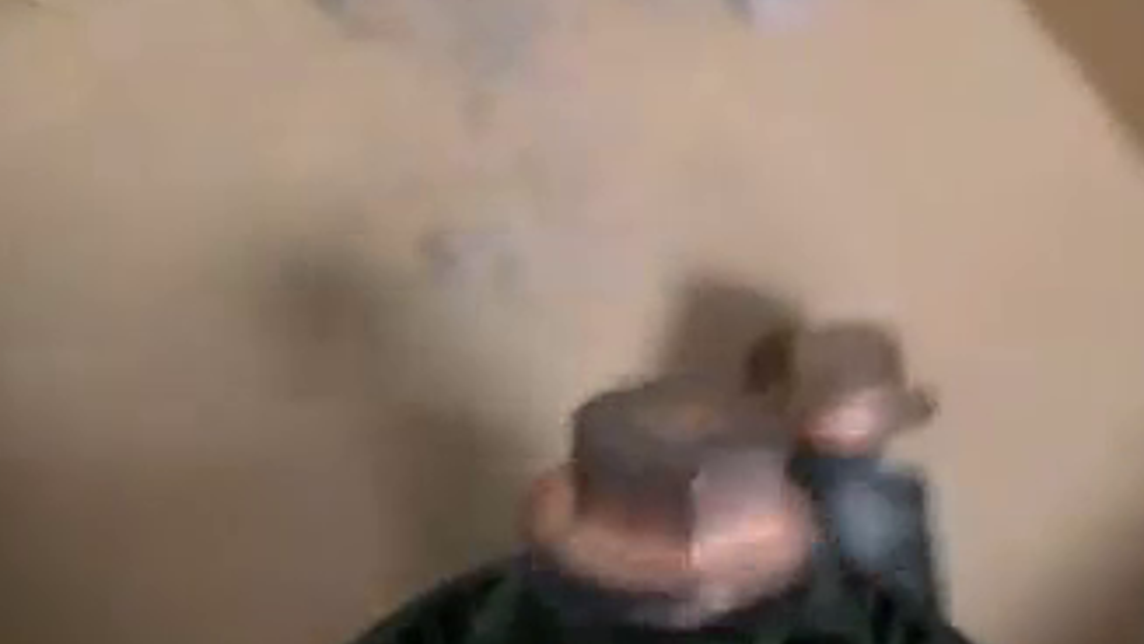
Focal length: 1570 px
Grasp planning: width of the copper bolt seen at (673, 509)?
Approximately 1.9 centimeters.
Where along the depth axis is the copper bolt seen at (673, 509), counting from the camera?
Roughly 10.9 centimeters.
